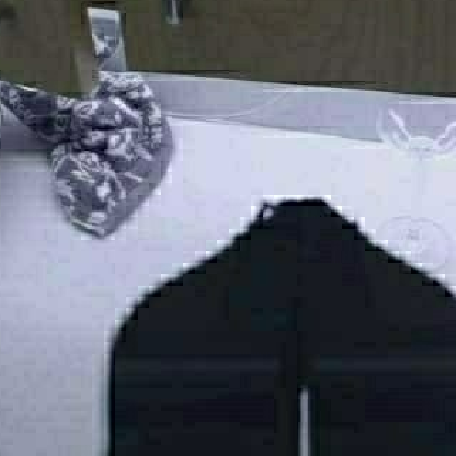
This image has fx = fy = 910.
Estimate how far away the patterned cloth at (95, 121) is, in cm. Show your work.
Physical size ~ 11.2 cm
Edge pixels: (52, 149), (148, 88)
Size in the image = sqrt((148 - 52)**2 + (149 - 88)**2) = 114 px
Distance from the camera = focal length * physical size / size in the image = 910 * 11.2 / 114 = 89.4 cm
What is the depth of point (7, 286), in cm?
75.5
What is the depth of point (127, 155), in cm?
84.0
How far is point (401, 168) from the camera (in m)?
0.882
